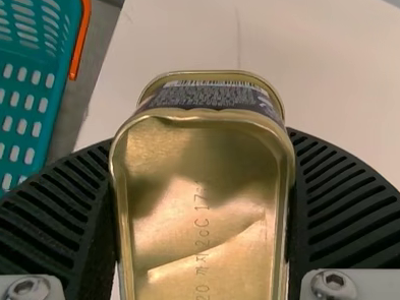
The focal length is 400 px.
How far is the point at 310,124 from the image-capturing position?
0.403 metres

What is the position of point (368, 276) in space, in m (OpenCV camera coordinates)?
(0.029, 0.022, 0.067)

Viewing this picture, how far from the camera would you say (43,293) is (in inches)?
2.73

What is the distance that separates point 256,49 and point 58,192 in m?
0.335

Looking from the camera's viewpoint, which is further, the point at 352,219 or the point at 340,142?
the point at 340,142

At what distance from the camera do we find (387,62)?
449mm

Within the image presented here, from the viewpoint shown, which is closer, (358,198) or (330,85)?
(358,198)

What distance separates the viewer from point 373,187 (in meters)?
0.096

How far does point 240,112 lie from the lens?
0.099 meters

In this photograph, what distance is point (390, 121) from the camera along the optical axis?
43.2 cm

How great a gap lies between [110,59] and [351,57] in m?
0.265

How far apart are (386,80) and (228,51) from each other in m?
0.195

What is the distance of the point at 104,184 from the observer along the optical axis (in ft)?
0.351

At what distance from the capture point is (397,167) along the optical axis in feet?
1.385

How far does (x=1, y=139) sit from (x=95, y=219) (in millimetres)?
502

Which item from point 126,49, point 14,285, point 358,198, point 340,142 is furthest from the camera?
point 340,142

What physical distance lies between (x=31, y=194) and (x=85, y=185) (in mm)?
13

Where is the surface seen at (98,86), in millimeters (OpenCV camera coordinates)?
(-88, -55, 353)

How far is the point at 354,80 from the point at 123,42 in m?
0.252

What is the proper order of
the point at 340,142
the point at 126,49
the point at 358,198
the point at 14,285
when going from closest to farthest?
1. the point at 14,285
2. the point at 358,198
3. the point at 126,49
4. the point at 340,142

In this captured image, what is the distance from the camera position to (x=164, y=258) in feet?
0.364

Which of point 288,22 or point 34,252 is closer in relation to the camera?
point 34,252

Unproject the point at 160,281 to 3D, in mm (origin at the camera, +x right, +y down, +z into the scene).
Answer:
(-11, 36, 113)
